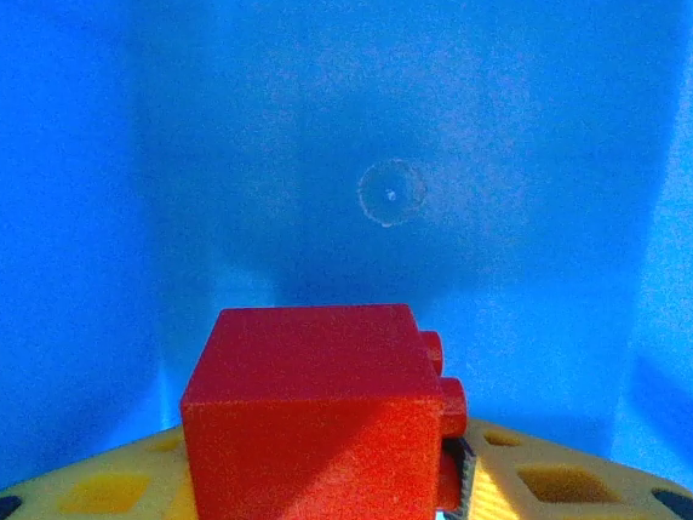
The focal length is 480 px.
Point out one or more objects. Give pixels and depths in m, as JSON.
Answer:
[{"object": "red lego", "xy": [313, 428], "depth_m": 0.069}, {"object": "bare bin floor", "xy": [428, 155], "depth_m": 0.116}]

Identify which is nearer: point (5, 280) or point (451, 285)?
point (5, 280)

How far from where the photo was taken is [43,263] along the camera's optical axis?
8.5 cm

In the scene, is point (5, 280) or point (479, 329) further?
point (479, 329)

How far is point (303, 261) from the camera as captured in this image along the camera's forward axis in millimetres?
123

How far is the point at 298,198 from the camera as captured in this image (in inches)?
4.70

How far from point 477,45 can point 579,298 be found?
0.220ft

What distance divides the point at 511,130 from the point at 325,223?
0.050m

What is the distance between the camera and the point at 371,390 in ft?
0.227

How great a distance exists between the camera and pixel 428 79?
0.112 metres

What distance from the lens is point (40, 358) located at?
0.084 m

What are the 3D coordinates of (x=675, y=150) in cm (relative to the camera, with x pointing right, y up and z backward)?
(7.5, 2.5, -11.2)

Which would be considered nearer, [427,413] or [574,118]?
[427,413]

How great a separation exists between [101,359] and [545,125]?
0.377 feet

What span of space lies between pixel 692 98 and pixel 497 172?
4.3cm

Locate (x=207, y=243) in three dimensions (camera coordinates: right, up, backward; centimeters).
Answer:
(-3.6, 0.4, -12.3)

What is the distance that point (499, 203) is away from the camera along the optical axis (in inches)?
4.64

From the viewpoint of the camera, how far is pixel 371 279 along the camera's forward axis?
124 millimetres
